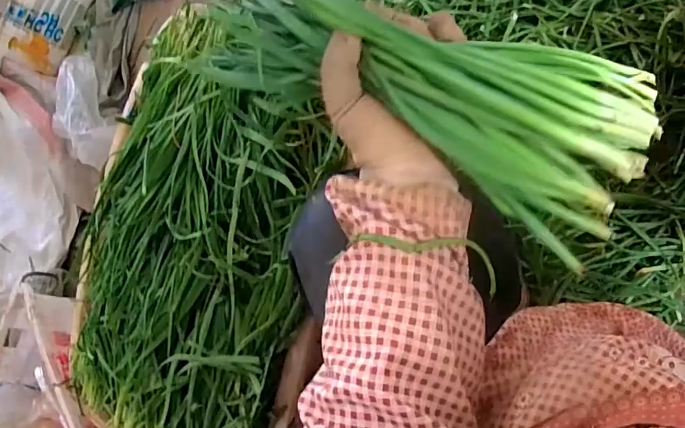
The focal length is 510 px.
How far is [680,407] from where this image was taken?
254mm

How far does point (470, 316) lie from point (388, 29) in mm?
195

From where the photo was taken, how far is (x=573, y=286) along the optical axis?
706mm

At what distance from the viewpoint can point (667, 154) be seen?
0.661 meters

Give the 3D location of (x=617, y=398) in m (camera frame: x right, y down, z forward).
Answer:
(0.179, 0.128, 0.288)

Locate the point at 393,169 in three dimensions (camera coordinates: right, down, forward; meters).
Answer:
(0.034, -0.029, 0.334)

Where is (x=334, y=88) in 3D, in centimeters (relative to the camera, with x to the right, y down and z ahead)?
(-0.8, -8.2, 33.2)

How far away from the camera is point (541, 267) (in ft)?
2.409

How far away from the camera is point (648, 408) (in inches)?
10.73

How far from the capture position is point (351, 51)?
31.7 cm

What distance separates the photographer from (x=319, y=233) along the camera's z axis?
1.391 feet

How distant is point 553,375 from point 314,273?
0.677ft

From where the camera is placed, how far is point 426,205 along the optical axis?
31.2 centimetres

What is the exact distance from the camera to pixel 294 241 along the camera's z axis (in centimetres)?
44.5
